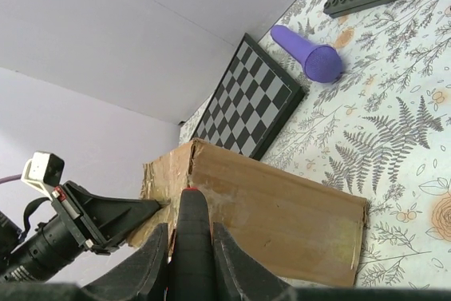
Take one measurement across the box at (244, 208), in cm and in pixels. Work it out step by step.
Actual size ≈ 26.2 cm
Endpoints: (142, 188), (362, 232)
Size in the image = √((362 - 142)² + (232 - 188)²) = 224 px
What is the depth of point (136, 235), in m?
0.38
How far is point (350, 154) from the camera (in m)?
0.39
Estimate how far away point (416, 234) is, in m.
0.29
